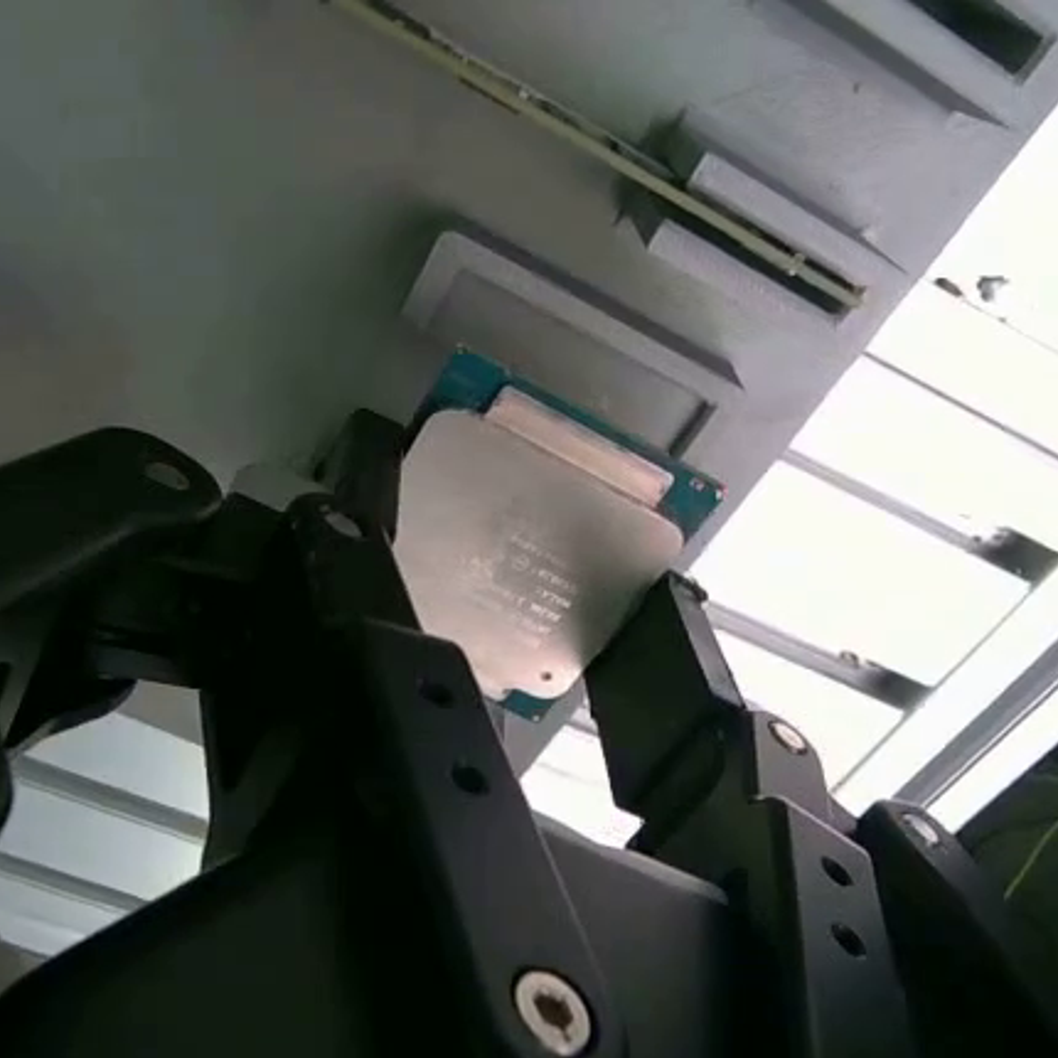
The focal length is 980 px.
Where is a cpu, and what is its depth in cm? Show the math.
Pixel: (535, 554)
Edge pixels: (403, 470), (633, 608)
Apparent size = sqrt((633 - 403)^2 + (608 - 470)^2) = 268 px
Real size ≈ 4.1 cm
Distance = focal length * real size / apparent size = 980 * 4.1 / 268 = 15.0 cm
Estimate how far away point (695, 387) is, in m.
0.162
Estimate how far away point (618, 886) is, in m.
0.085
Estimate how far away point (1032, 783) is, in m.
1.336
